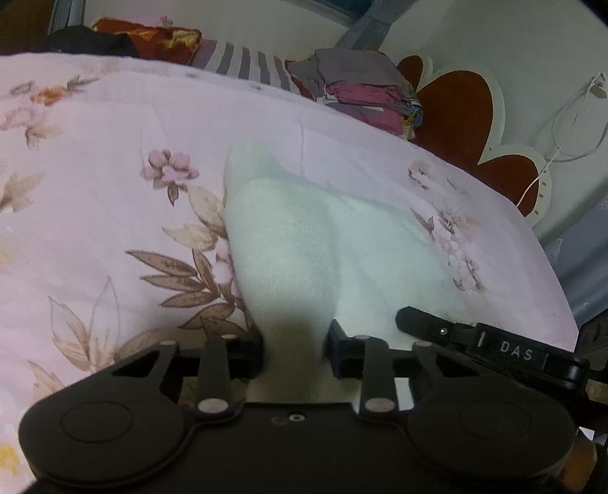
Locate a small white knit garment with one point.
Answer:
[304, 247]

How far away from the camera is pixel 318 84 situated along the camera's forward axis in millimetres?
1201

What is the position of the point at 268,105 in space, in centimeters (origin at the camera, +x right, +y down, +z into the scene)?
(-4.1, -21.0, 34.9)

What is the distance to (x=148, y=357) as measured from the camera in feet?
0.277

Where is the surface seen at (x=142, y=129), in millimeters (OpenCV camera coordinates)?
(-153, -126, 227)

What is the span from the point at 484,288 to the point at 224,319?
0.371 m

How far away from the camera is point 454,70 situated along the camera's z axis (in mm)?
1110

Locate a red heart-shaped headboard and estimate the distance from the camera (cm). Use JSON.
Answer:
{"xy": [468, 110], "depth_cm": 106.1}

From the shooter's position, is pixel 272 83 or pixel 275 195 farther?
pixel 272 83

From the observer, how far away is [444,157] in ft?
3.946

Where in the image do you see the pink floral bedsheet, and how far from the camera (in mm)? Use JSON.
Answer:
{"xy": [94, 212], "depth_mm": 162}

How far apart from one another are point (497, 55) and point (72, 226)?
175.3 centimetres

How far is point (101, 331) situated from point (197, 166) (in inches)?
6.47

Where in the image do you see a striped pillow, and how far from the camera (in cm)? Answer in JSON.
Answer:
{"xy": [243, 62], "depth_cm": 115.9}

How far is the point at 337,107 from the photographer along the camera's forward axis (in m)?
1.118

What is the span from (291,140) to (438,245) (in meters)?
0.240

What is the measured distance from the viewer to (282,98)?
394mm

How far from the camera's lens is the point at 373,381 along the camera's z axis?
7.2 cm

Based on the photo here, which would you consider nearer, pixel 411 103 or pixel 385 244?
pixel 385 244

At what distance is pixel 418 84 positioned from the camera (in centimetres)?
136.1

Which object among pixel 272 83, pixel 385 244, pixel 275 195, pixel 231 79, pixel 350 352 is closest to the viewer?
pixel 350 352
